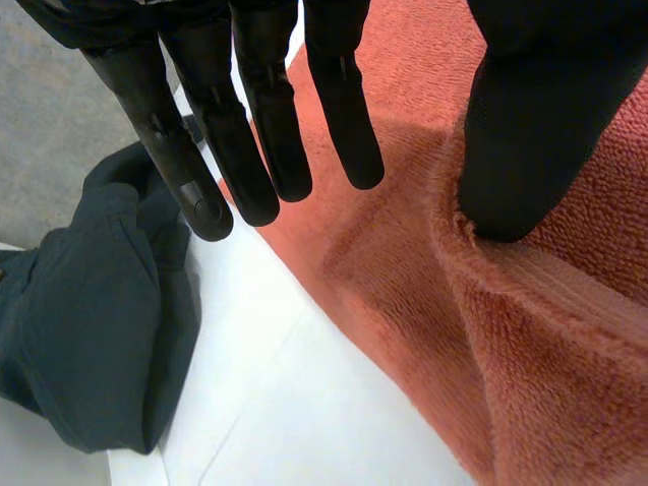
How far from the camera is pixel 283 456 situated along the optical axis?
0.205 meters

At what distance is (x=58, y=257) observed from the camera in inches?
11.10

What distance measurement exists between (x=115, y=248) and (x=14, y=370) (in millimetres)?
104

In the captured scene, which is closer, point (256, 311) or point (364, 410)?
point (364, 410)

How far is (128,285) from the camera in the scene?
0.274 meters

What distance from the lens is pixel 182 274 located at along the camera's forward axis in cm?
31.7

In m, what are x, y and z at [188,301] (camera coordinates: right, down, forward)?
(-0.105, 0.045, 0.309)

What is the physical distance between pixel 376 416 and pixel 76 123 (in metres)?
0.631

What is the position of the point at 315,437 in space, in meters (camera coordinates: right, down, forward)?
(-0.004, 0.096, 0.195)

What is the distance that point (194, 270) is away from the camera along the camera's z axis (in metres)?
0.346

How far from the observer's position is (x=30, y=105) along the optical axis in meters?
0.560

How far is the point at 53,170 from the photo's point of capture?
60.5cm

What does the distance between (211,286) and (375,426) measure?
0.612 ft

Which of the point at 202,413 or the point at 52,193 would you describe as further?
the point at 52,193

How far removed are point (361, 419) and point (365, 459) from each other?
0.64 inches

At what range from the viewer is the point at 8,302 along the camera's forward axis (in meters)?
0.300

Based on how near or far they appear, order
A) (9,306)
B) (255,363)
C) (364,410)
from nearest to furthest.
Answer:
(364,410), (255,363), (9,306)

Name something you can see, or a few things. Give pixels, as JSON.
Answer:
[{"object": "towel", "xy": [568, 335]}]
